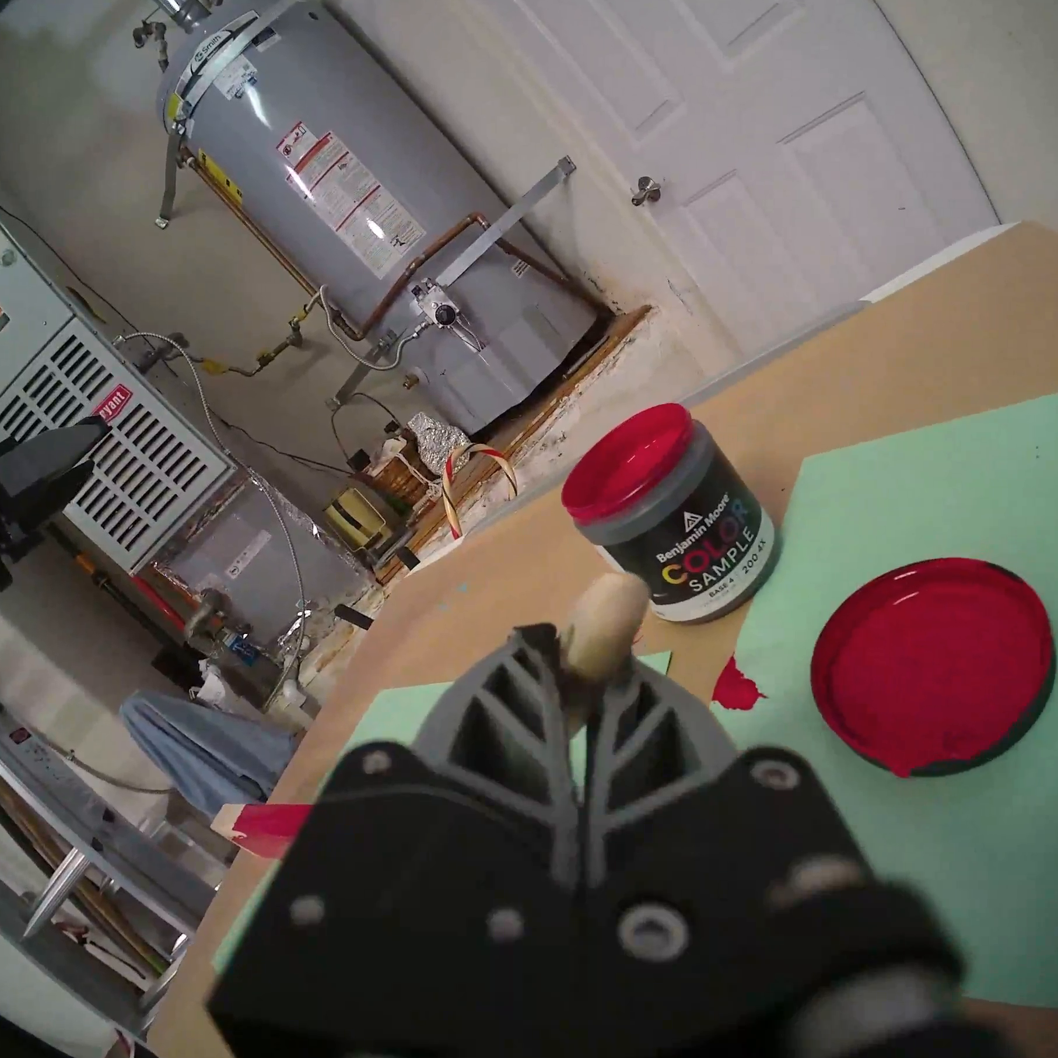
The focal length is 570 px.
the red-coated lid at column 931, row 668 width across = 0.071m
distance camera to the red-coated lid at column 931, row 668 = 0.159m
